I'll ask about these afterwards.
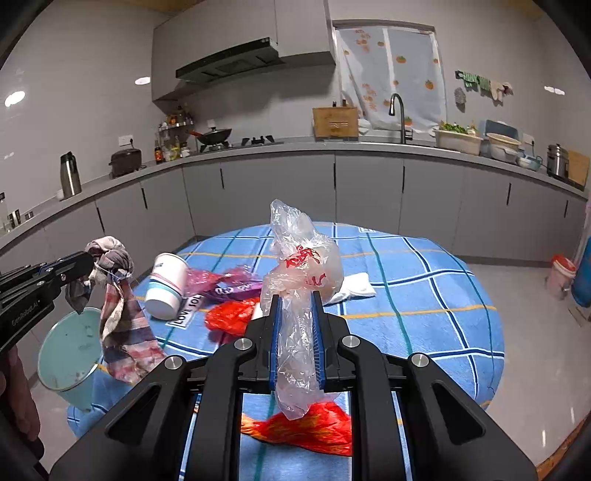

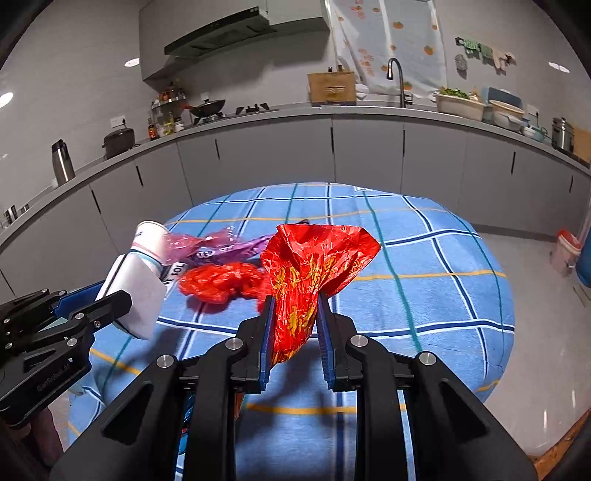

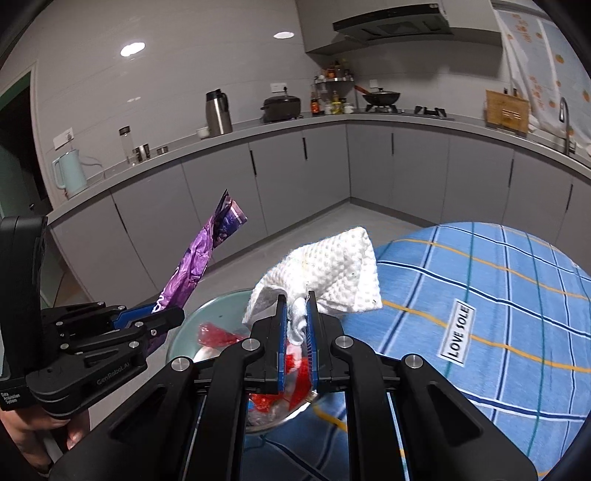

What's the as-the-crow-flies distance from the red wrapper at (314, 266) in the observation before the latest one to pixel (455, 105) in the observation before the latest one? 1.57 m.
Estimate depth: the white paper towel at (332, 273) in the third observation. 0.12 m.
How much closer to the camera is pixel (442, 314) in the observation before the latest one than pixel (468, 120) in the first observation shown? 1.10 m.
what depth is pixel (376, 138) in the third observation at 1.44 m.
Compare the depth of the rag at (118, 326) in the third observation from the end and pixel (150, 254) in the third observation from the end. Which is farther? Pixel (150, 254) in the third observation from the end.
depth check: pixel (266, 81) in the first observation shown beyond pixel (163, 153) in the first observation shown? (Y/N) N.
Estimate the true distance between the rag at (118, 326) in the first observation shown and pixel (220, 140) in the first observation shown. 1.91 m.
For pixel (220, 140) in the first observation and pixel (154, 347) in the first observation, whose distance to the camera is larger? Pixel (220, 140) in the first observation.
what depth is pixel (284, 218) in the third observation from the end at 0.17 m.
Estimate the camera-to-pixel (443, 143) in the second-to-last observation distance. 1.05 m.
